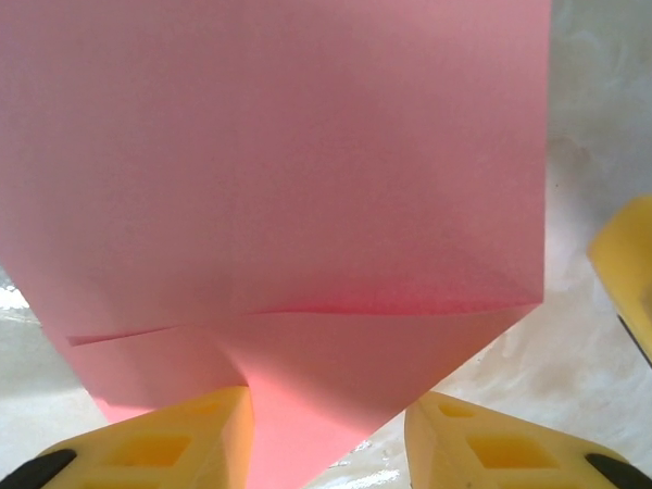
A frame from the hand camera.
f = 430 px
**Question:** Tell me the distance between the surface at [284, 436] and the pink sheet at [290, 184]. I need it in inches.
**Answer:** I get 2.4 in.

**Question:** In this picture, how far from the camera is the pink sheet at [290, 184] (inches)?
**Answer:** 3.6 in.

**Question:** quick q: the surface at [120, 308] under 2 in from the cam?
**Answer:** No

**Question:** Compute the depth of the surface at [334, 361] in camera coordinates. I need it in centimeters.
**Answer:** Depth: 9.2 cm.

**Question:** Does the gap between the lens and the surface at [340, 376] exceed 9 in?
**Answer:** No

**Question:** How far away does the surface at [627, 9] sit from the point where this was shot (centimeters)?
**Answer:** Roughly 10.3 cm from the viewpoint.

